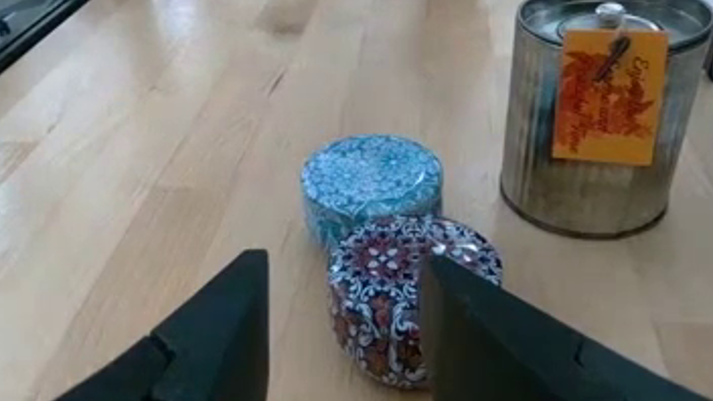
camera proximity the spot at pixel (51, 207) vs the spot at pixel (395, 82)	the spot at pixel (51, 207)
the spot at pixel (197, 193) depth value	35 centimetres
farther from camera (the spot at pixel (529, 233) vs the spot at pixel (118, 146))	the spot at pixel (118, 146)
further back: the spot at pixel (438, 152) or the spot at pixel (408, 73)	the spot at pixel (408, 73)
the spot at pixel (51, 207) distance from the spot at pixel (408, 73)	24 centimetres
